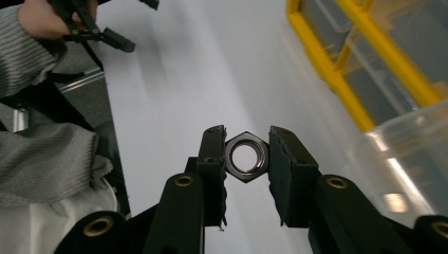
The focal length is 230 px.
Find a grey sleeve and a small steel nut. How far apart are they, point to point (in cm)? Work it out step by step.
Grey sleeve: at (30, 57), depth ≈ 35.6 cm
Small steel nut: at (246, 139), depth ≈ 9.6 cm
Gap across the image ≈ 33.1 cm
Depth gap = 35.6 − 9.6 = 26.0 cm
Straight-line distance = √(gap across the image² + depth gap²) = √(33.1² + 26.0²) = 42.1 cm
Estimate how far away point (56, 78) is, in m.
1.267
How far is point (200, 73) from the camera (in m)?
0.377
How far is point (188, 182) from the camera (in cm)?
7.0
